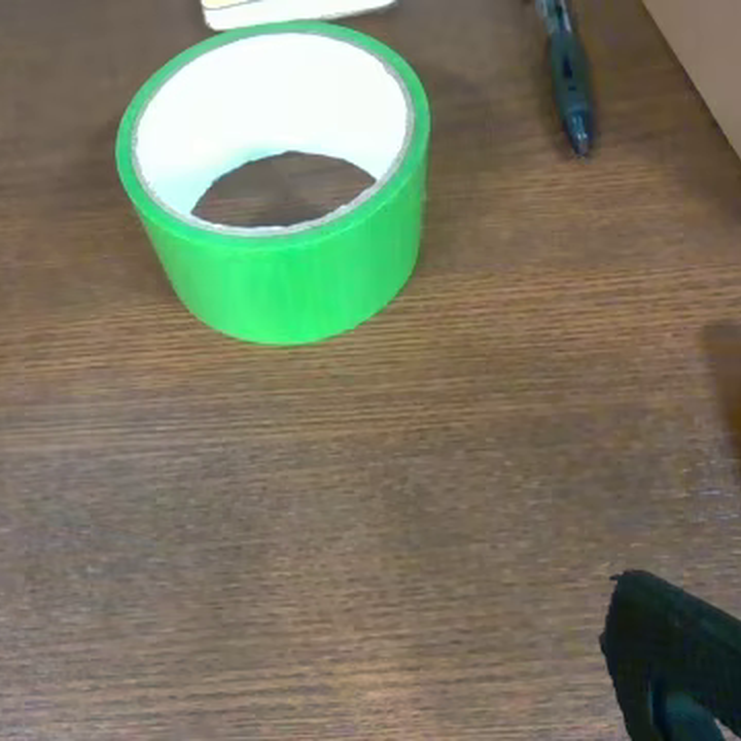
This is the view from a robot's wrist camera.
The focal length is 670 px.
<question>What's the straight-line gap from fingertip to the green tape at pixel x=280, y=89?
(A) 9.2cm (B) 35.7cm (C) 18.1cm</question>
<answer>(C)</answer>
